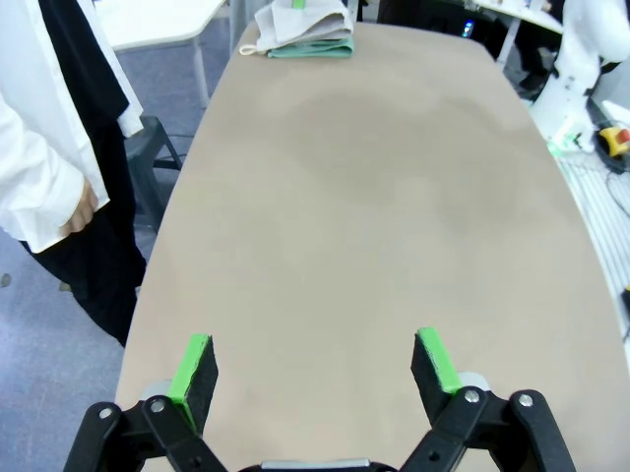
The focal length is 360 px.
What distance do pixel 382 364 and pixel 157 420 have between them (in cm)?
27.1

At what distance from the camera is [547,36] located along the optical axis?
1.472 meters

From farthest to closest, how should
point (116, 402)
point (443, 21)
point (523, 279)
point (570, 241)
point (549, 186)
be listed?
point (443, 21)
point (549, 186)
point (570, 241)
point (523, 279)
point (116, 402)

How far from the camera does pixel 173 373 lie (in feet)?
1.012

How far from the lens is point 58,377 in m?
1.074

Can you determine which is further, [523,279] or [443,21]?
[443,21]

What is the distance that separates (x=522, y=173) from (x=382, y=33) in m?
0.483

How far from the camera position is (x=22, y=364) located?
1.075 m

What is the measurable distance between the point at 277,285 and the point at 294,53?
1.641 ft

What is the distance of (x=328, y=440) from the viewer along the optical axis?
11.11 inches

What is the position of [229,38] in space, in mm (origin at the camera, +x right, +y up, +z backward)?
(-666, 1615, -2459)

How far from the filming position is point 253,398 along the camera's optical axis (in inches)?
11.85

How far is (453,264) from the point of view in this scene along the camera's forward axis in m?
0.389

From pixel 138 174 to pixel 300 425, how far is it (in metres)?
1.156

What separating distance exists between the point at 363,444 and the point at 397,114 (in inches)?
18.72

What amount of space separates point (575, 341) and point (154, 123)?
1.403 metres

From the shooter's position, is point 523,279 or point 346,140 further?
point 346,140

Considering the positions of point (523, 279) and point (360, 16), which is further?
point (360, 16)

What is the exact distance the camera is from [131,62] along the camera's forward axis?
7.792 ft

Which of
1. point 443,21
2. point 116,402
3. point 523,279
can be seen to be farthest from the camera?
point 443,21

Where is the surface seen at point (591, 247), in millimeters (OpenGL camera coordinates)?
(407, -7, -413)

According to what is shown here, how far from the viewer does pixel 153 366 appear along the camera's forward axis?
0.311 meters

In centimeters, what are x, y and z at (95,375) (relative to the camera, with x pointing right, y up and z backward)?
(-81.6, -49.6, -110.0)
